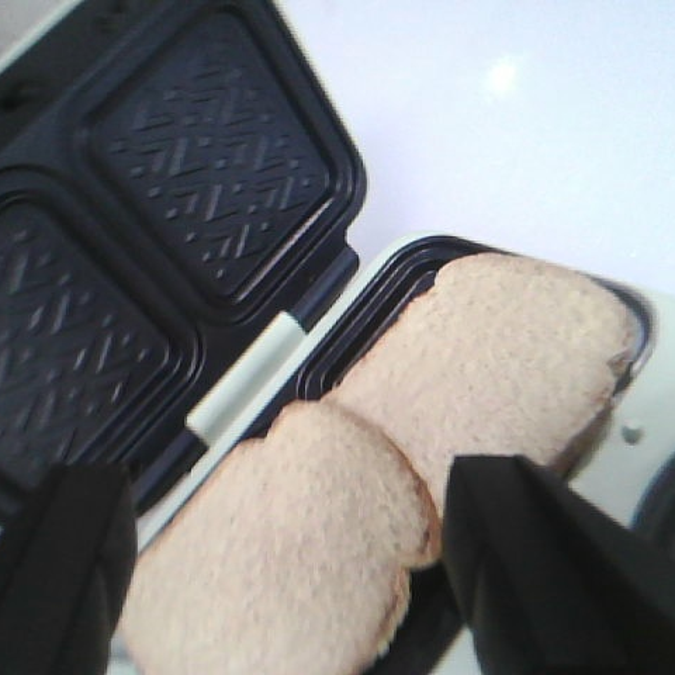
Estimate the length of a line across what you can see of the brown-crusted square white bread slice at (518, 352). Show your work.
Physical span ≈ 10.5 cm
Edges: (414, 466), (587, 278)
Apparent span = √((587 − 414)² + (466 − 278)²) = 255 px
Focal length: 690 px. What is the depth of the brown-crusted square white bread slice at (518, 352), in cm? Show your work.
Distance = focal length × physical span / apparent span = 690 × 10.5 / 255 = 28.4 cm
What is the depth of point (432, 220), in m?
0.435
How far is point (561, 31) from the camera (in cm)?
49.5
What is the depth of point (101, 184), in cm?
29.1
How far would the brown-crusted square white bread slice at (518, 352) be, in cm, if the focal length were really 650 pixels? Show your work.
Distance = focal length × physical span / apparent span = 650 × 10.5 / 255 = 26.8 cm
